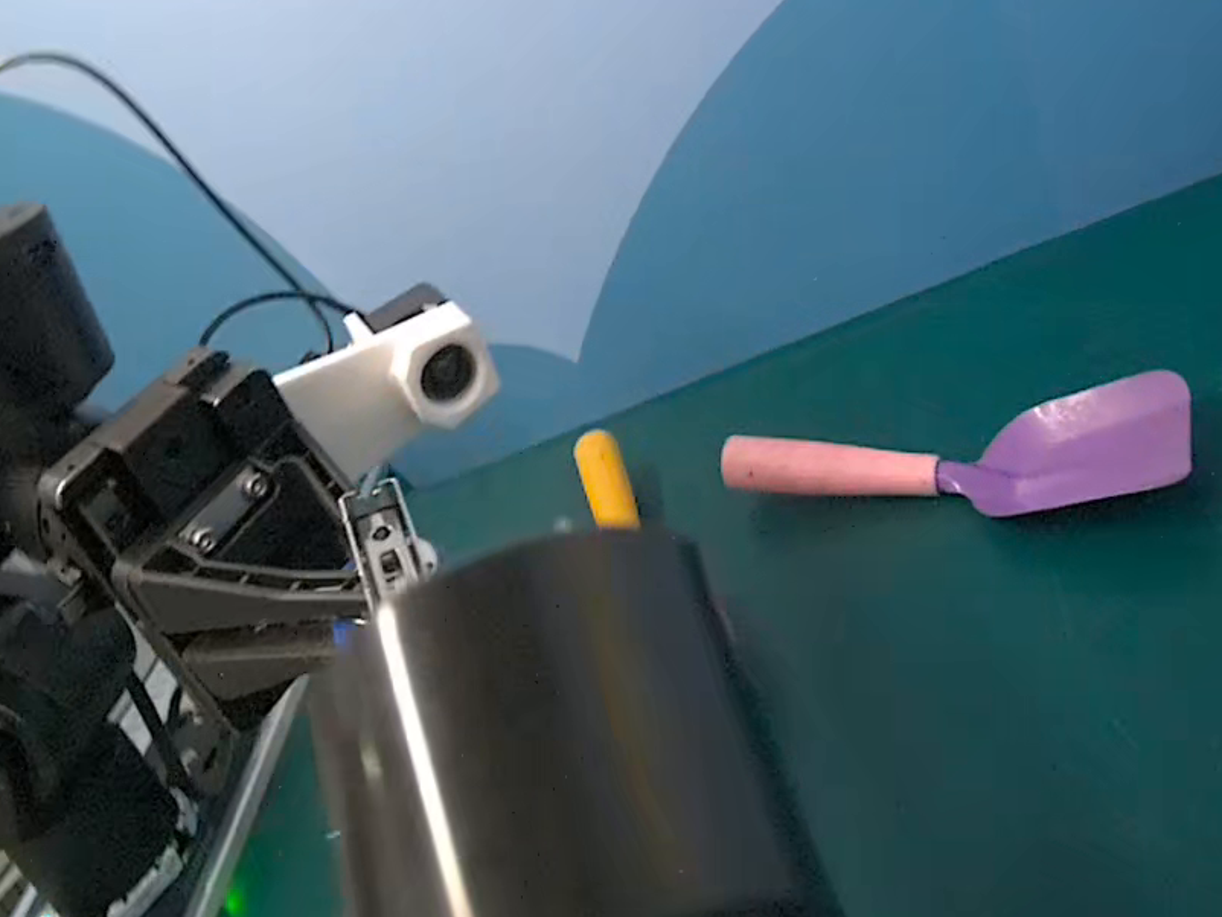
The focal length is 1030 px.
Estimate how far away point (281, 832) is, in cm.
46.8
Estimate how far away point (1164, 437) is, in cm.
39.5
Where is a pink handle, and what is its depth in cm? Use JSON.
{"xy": [782, 466], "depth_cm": 48.5}
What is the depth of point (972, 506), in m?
0.44
